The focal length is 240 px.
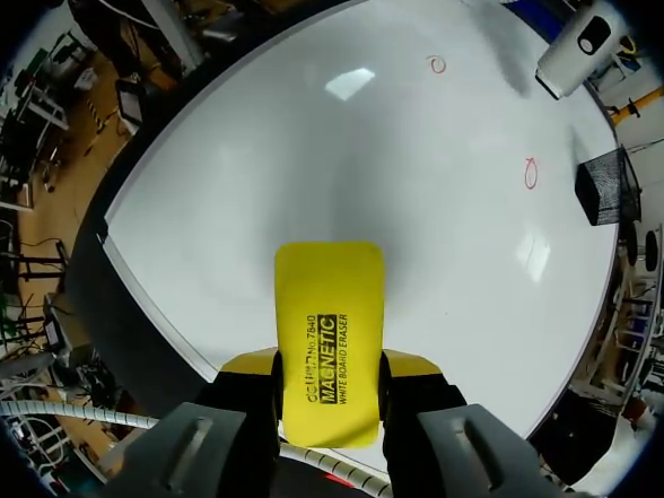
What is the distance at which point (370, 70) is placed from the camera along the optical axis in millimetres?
181

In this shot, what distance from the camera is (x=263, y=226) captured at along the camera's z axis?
0.171 m

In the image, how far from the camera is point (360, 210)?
6.83 inches

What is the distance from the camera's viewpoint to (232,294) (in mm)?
168

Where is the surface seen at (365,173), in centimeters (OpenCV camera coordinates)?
(2.6, -5.8, 17.5)

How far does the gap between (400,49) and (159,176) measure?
279mm

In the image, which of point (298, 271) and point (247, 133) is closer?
point (298, 271)

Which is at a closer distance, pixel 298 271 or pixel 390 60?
pixel 298 271

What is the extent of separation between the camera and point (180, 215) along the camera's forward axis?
0.170 m

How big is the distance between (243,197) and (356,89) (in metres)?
0.137

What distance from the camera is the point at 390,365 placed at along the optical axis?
0.082 metres

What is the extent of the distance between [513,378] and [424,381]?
209mm

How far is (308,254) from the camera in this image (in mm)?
96

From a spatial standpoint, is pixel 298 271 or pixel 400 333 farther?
pixel 400 333

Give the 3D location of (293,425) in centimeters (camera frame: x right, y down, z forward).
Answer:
(-1.7, 7.9, 8.4)

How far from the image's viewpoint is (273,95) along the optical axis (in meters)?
0.177

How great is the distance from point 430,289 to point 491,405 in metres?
0.163
